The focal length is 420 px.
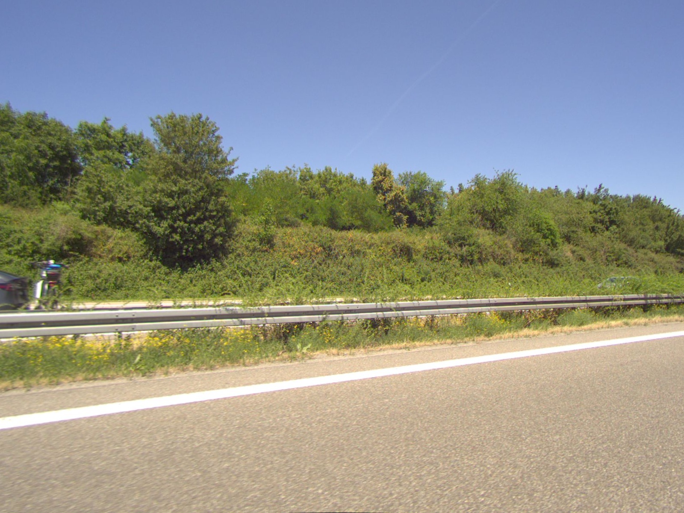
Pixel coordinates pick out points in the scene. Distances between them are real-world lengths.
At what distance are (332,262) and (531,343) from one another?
2697 cm

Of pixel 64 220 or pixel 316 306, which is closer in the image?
pixel 316 306

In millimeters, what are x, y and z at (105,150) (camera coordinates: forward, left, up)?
(39313, 22038, 9494)

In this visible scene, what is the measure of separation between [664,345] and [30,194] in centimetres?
3604

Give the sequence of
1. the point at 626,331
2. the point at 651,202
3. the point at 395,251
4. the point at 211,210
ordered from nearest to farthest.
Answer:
1. the point at 626,331
2. the point at 211,210
3. the point at 395,251
4. the point at 651,202

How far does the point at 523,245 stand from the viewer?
156 ft

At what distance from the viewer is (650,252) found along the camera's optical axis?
60.4m

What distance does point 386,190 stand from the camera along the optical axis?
4907cm

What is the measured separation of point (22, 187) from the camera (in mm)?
29775

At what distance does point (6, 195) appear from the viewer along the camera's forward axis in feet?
97.2

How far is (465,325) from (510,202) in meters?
48.2

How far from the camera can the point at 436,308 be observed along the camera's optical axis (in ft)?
31.1

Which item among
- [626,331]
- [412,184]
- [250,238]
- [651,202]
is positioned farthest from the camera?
[651,202]

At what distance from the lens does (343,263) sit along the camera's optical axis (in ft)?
115

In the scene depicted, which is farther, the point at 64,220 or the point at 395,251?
the point at 395,251

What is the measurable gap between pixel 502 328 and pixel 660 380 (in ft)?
14.1

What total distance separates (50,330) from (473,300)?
8.40 m

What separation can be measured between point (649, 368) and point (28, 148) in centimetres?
4089

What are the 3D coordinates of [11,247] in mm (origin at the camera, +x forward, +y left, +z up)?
(24180, 18951, 471)

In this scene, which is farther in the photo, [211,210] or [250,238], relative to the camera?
[250,238]

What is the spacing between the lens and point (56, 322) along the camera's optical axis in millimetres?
5943

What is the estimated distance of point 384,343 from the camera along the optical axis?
25.8 feet

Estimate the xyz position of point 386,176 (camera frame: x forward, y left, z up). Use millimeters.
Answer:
(49516, -5228, 8981)
